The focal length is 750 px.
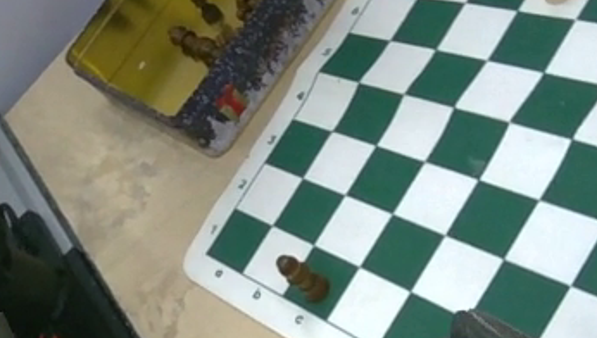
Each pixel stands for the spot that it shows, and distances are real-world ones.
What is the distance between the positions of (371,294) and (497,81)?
0.146 m

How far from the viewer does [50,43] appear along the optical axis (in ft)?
2.502

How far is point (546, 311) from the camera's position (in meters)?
0.374

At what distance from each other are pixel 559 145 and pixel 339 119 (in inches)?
5.74

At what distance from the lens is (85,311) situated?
1.716 feet

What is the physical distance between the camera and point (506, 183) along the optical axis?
1.381ft

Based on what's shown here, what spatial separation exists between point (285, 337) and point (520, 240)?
143mm

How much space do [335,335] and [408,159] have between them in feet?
0.380

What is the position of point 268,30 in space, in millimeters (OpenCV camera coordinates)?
(-22, -94, 526)

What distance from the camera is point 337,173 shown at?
0.483m

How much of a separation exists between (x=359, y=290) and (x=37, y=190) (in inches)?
13.13

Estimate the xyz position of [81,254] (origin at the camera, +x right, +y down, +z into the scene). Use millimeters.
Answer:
(-167, 66, 562)

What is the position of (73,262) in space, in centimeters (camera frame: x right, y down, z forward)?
(-17.3, 7.2, 55.8)

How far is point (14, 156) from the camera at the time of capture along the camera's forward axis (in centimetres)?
67.7

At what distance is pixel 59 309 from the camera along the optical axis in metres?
0.526

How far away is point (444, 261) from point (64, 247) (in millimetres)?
309

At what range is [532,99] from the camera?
439 millimetres

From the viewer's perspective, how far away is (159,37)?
0.648 m
